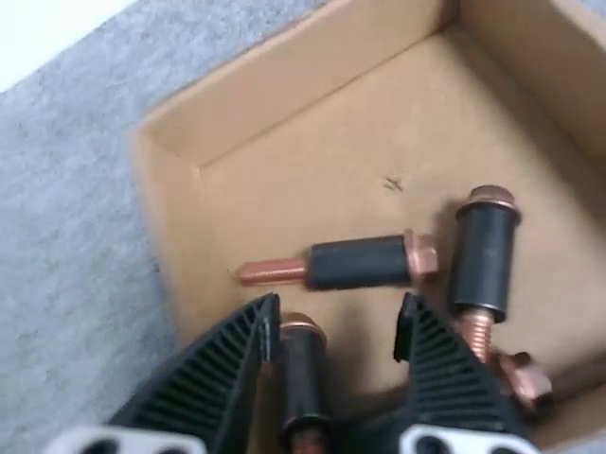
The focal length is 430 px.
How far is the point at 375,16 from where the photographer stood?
0.177 m

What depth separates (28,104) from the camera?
29.3 cm

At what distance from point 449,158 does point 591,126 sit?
0.050 m

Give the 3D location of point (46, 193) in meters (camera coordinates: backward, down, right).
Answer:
(-0.253, -0.020, -0.157)

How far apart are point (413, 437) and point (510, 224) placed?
0.303ft

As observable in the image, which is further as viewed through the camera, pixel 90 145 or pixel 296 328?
pixel 90 145

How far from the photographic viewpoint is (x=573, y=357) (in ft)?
0.449

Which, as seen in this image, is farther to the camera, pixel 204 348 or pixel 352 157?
pixel 352 157

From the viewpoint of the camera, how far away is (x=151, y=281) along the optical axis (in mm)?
204

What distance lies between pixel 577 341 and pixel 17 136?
1.087ft

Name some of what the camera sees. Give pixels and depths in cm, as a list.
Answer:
- box [284,123]: 21.2 cm

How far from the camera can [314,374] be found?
13.2 cm

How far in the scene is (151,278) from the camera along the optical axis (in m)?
0.205

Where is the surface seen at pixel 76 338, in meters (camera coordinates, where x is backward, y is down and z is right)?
(-0.206, 0.053, -0.114)

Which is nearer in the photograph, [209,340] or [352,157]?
[209,340]

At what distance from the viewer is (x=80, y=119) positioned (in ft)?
0.879

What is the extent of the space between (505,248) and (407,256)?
32 mm

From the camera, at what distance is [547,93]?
0.162 m
